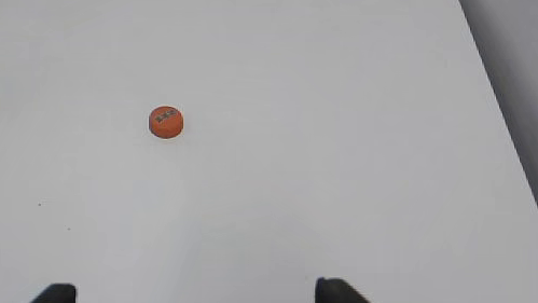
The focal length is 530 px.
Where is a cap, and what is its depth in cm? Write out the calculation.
Position in the image: (166, 120)
Edge pixels: (149, 122), (183, 122)
Apparent span = 183 - 149 = 34 px
Actual span: about 2.9 cm
Distance = focal length * actual span / apparent span = 530 * 2.9 / 34 = 45.2 cm
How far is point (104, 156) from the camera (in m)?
0.438
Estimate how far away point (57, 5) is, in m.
0.555
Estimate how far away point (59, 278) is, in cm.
36.9
